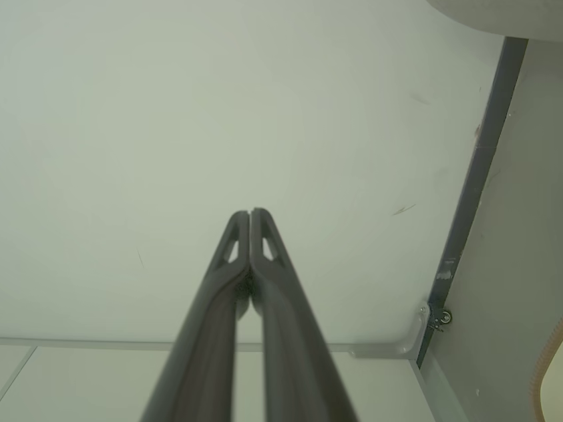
How far is the spot at 395,169 from me, looking through this camera, in millimeters?
=> Close to 810 mm.
How far do you reckon the spot at 395,169 is from the spot at 13,215, in millimeters?
=> Close to 955 mm.
Of the spot at 13,215 and the spot at 546,348, which is a longer way from the camera?
=> That would be the spot at 13,215.
Tell me the distance between the camera and the spot at 357,242. Give it in millimeters.
=> 908 mm, roughly.
How far off is the spot at 31,350 from whoever took this picture, in millimeters?
=> That's 943 mm.
